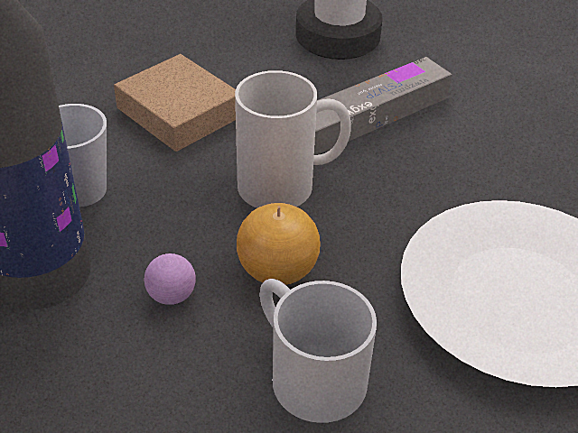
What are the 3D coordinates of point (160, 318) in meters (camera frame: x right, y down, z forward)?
(-0.108, 0.086, 0.698)

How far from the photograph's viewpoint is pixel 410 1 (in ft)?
3.603

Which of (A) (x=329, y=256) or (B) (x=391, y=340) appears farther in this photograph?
(A) (x=329, y=256)

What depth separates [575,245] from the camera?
755 mm

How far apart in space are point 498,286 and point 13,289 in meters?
0.410

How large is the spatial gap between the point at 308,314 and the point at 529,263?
226 mm

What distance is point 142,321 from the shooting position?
0.695 metres

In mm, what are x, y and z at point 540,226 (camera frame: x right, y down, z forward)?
(232, 10, 770)

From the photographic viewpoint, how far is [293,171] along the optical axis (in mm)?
769

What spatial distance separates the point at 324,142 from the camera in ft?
2.802

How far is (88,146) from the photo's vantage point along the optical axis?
0.743 metres

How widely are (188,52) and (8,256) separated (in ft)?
1.376

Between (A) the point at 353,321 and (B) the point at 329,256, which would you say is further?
(B) the point at 329,256

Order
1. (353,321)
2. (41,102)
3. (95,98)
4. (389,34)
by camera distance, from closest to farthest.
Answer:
(41,102) < (353,321) < (95,98) < (389,34)

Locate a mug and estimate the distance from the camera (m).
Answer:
(281, 140), 0.739 m

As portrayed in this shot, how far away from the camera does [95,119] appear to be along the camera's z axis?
0.782 metres

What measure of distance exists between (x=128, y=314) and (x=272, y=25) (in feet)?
1.590

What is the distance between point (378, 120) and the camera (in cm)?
88.7
